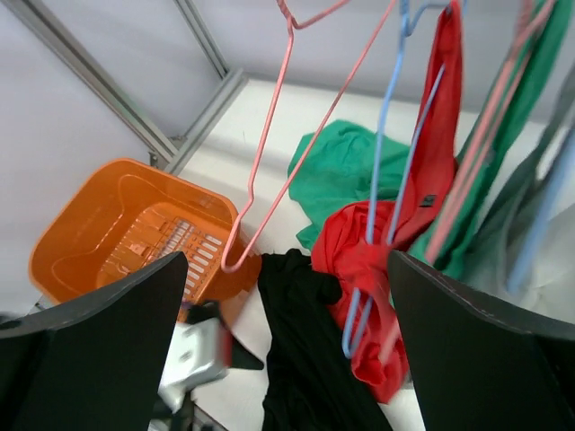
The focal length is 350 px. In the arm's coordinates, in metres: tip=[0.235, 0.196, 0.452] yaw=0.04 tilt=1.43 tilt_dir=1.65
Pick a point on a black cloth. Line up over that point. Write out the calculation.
Black cloth: at (314, 394)
Spot straight below the gripper: (373, 373)
Gap right in the image ≈ -0.091 m
Gap up in the image ≈ -0.018 m
Image right, in the arm's axes = (cos(yaw), sin(yaw)) = (cos(0.04), sin(0.04)) = (0.999, 0.040)
Image up, in the arm's axes = (-sin(yaw), cos(yaw)) = (-0.040, 0.999)
Move = gap right * image right + gap up * image up = -0.091 * (0.999, 0.040) + (-0.018) * (-0.040, 0.999) = (-0.090, -0.022) m
New position = tip + move = (0.235, 0.196) + (-0.090, -0.022) = (0.145, 0.174) m
Length of the move = sqrt((-0.090)^2 + (-0.022)^2) = 0.093 m
Already lined up (within 0.02 m)? 0.093 >= 0.02, so no
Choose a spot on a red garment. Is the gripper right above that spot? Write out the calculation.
Red garment: at (344, 238)
Spot straight below the gripper: (373, 373)
Gap right in the image ≈ -0.019 m
Gap up in the image ≈ 0.192 m
Image right, in the arm's axes = (cos(yaw), sin(yaw)) = (cos(0.04), sin(0.04)) = (0.999, 0.040)
Image up, in the arm's axes = (-sin(yaw), cos(yaw)) = (-0.040, 0.999)
Move = gap right * image right + gap up * image up = -0.019 * (0.999, 0.040) + 0.192 * (-0.040, 0.999) = (-0.027, 0.191) m
New position = tip + move = (0.235, 0.196) + (-0.027, 0.191) = (0.208, 0.387) m
Length of the move = sqrt((-0.027)^2 + 0.191^2) = 0.193 m
Lined up (within 0.02 m)? 0.193 >= 0.02, so no
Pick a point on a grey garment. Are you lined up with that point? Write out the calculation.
Grey garment: at (514, 215)
Spot straight below the gripper: (373, 373)
Gap right in the image ≈ 0.168 m
Gap up in the image ≈ 0.118 m
Image right, in the arm's axes = (cos(yaw), sin(yaw)) = (cos(0.04), sin(0.04)) = (0.999, 0.040)
Image up, in the arm's axes = (-sin(yaw), cos(yaw)) = (-0.040, 0.999)
Move = gap right * image right + gap up * image up = 0.168 * (0.999, 0.040) + 0.118 * (-0.040, 0.999) = (0.163, 0.125) m
New position = tip + move = (0.235, 0.196) + (0.163, 0.125) = (0.398, 0.321) m
Length of the move = sqrt(0.163^2 + 0.125^2) = 0.205 m
Lined up (within 0.02 m)? 0.205 >= 0.02, so no
